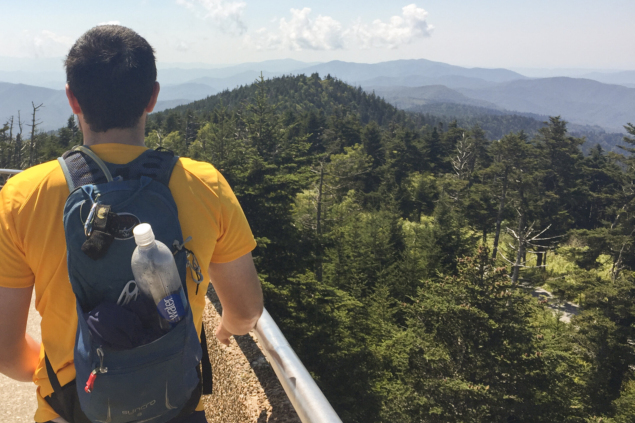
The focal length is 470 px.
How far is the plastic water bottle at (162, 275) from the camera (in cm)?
124.0
